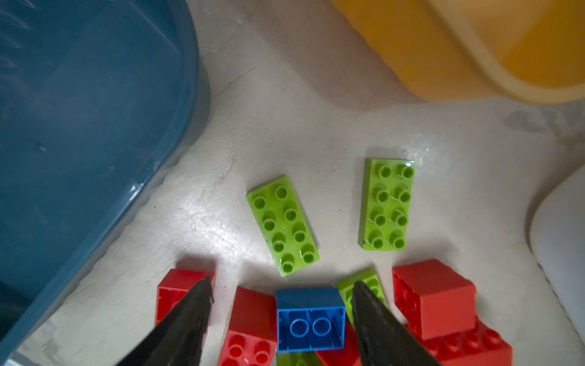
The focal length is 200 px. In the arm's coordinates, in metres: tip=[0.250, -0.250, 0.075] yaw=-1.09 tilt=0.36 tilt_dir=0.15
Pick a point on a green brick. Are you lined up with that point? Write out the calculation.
Green brick: at (273, 202)
Where the gripper would land: (275, 247)
Offset right in the picture ≈ -0.001 m
Offset up in the picture ≈ 0.029 m
Picture right, in the arm's axes = (cos(yaw), sin(yaw)) = (cos(-1.09), sin(-1.09)) = (0.462, -0.887)
Picture up, in the arm's axes = (-sin(yaw), cos(yaw)) = (0.887, 0.462)
Move = offset right · picture right + offset up · picture up = -0.001 · (0.462, -0.887) + 0.029 · (0.887, 0.462) = (0.025, 0.014) m
Goal = tip + move = (0.250, -0.250) + (0.025, 0.014) = (0.275, -0.236) m
Distance to move = √(0.025² + 0.014²) = 0.029 m
Lined up (within 0.02 m)? 0.029 ≥ 0.02, so no
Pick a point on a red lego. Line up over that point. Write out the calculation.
Red lego: at (250, 342)
Where the gripper would land: (275, 247)
Offset right in the picture ≈ -0.018 m
Offset up in the picture ≈ -0.049 m
Picture right, in the arm's axes = (cos(yaw), sin(yaw)) = (cos(-1.09), sin(-1.09)) = (0.462, -0.887)
Picture up, in the arm's axes = (-sin(yaw), cos(yaw)) = (0.887, 0.462)
Move = offset right · picture right + offset up · picture up = -0.018 · (0.462, -0.887) + (-0.049) · (0.887, 0.462) = (-0.052, -0.007) m
Goal = tip + move = (0.250, -0.250) + (-0.052, -0.007) = (0.198, -0.257) m
Distance to move = √((-0.052)² + (-0.007)²) = 0.052 m
Lined up already (within 0.02 m)? 0.052 ≥ 0.02, so no
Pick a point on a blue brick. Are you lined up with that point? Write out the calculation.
Blue brick: at (309, 309)
Where the gripper would land: (275, 247)
Offset right in the picture ≈ 0.022 m
Offset up in the picture ≈ -0.040 m
Picture right, in the arm's axes = (cos(yaw), sin(yaw)) = (cos(-1.09), sin(-1.09)) = (0.462, -0.887)
Picture up, in the arm's axes = (-sin(yaw), cos(yaw)) = (0.887, 0.462)
Move = offset right · picture right + offset up · picture up = 0.022 · (0.462, -0.887) + (-0.040) · (0.887, 0.462) = (-0.025, -0.038) m
Goal = tip + move = (0.250, -0.250) + (-0.025, -0.038) = (0.225, -0.288) m
Distance to move = √((-0.025)² + (-0.038)²) = 0.045 m
Lined up (within 0.02 m)? 0.045 ≥ 0.02, so no
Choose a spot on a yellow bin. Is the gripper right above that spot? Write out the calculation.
Yellow bin: at (460, 50)
Where the gripper would land: (275, 247)
Offset right in the picture ≈ 0.073 m
Offset up in the picture ≈ 0.099 m
Picture right, in the arm's axes = (cos(yaw), sin(yaw)) = (cos(-1.09), sin(-1.09)) = (0.462, -0.887)
Picture up, in the arm's axes = (-sin(yaw), cos(yaw)) = (0.887, 0.462)
Move = offset right · picture right + offset up · picture up = 0.073 · (0.462, -0.887) + 0.099 · (0.887, 0.462) = (0.122, -0.019) m
Goal = tip + move = (0.250, -0.250) + (0.122, -0.019) = (0.372, -0.269) m
Distance to move = √(0.122² + (-0.019)²) = 0.123 m
Lined up (within 0.02 m)? 0.123 ≥ 0.02, so no
